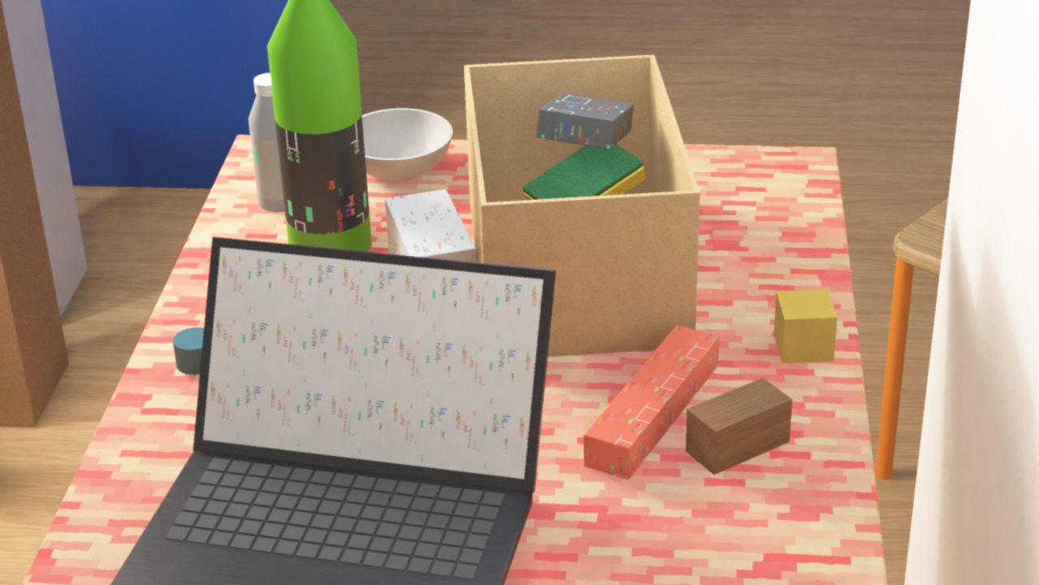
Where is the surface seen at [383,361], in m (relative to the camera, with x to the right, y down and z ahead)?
(-0.118, 0.060, 1.590)

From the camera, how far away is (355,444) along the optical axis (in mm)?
1595

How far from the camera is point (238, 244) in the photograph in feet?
5.303

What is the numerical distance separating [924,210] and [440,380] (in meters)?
2.484

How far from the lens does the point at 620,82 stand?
6.356 feet

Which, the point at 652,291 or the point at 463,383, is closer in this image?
the point at 463,383

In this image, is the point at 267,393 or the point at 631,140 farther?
the point at 631,140

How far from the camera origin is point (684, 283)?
1725 mm

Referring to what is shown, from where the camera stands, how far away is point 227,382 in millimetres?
1619

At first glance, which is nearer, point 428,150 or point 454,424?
point 454,424

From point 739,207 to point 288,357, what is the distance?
0.604 meters

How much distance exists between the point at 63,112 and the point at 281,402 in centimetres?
252.0

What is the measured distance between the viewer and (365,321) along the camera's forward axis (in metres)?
1.593

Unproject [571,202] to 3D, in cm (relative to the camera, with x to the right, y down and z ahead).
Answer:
(4.7, -8.2, 167.0)

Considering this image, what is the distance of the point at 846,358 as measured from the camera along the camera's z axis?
1.743 meters

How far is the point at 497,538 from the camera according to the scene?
4.964 ft

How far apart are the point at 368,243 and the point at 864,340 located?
68.63 inches
